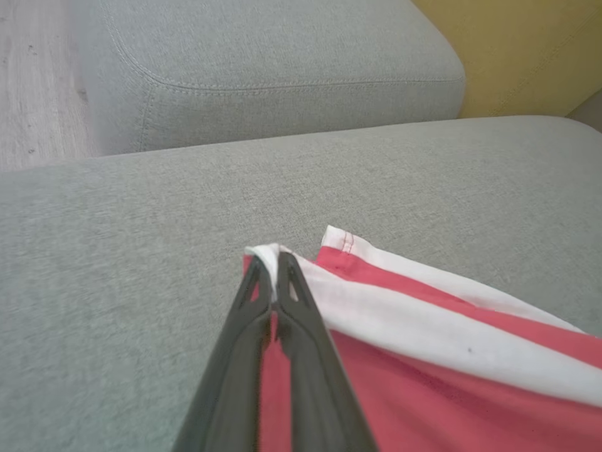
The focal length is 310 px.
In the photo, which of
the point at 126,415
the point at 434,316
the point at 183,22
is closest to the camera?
the point at 126,415

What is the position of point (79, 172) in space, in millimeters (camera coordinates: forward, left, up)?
(194, 150, 37)

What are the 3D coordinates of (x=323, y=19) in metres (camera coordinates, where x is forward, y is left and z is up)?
(0.442, -0.032, 0.291)

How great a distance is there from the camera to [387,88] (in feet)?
1.495

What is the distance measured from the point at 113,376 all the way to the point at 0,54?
3.395 ft

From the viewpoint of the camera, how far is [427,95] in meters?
0.513

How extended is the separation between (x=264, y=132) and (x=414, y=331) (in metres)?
0.302

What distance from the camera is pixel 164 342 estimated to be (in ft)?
0.479

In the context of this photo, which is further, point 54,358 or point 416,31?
point 416,31

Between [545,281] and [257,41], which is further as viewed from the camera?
[257,41]

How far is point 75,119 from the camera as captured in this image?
2.198 ft

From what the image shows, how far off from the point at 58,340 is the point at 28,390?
2.3cm

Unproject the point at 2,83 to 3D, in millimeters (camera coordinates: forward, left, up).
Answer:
(661, 719, 348)

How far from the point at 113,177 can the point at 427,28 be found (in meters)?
0.626

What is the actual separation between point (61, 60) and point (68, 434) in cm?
99.1

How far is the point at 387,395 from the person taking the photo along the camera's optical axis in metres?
0.148

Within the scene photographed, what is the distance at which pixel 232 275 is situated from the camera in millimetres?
178

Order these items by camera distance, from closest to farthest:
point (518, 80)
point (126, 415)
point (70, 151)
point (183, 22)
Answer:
point (126, 415), point (183, 22), point (518, 80), point (70, 151)

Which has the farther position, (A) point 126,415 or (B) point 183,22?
(B) point 183,22

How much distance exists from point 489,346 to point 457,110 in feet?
1.830

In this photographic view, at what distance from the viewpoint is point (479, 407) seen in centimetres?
15.1

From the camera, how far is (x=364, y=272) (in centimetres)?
19.4

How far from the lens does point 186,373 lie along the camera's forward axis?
0.141 meters
